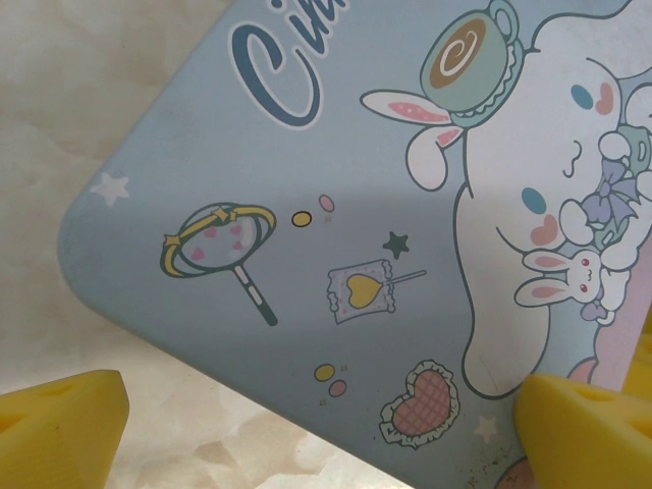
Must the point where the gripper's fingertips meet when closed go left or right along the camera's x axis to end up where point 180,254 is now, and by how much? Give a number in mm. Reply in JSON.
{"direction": "left", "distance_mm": 27}

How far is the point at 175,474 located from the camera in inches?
5.38

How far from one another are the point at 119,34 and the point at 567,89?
0.149 metres

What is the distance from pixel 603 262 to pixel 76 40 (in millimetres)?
183

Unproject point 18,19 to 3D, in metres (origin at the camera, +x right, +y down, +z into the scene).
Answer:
(-0.103, -0.078, 0.137)

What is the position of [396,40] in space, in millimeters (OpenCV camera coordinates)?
(18, -49, 94)

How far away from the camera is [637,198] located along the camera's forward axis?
10.8cm

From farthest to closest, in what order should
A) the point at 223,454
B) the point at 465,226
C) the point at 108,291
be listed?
the point at 223,454 → the point at 465,226 → the point at 108,291

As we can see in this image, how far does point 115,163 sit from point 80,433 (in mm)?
53

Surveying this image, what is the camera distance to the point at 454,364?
0.092 meters

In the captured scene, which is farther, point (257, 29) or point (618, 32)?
point (618, 32)

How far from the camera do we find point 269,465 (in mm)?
146

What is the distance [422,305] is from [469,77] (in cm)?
5.7

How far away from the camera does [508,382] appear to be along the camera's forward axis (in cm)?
9.4

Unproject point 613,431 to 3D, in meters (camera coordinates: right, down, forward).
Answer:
(0.049, 0.031, 0.067)

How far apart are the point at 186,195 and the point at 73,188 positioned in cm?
8.8

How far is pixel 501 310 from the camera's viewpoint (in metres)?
0.098

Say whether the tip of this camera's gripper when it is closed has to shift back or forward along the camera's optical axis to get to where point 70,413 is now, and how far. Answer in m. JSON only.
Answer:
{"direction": "back", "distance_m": 0.019}

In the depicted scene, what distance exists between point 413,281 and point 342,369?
0.084 ft

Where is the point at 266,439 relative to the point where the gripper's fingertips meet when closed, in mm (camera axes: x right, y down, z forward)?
(-20, 36, 52)

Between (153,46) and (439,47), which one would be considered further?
(153,46)

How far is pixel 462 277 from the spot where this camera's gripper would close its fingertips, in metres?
0.043

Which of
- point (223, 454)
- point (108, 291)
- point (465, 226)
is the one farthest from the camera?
point (223, 454)

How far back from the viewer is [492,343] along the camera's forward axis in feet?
0.315

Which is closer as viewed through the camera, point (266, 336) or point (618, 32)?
point (266, 336)

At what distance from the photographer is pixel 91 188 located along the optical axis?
6.9cm

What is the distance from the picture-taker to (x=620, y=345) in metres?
0.103
